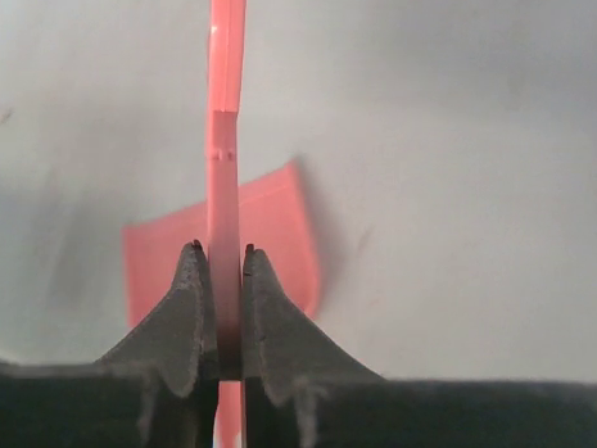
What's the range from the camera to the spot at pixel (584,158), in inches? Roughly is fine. 14 in
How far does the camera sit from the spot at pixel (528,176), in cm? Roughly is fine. 36 cm
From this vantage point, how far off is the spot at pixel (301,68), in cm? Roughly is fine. 43 cm
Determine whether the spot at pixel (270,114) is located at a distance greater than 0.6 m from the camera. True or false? False
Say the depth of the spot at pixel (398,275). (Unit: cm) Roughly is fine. 37 cm
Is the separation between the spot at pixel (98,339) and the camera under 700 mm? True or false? True
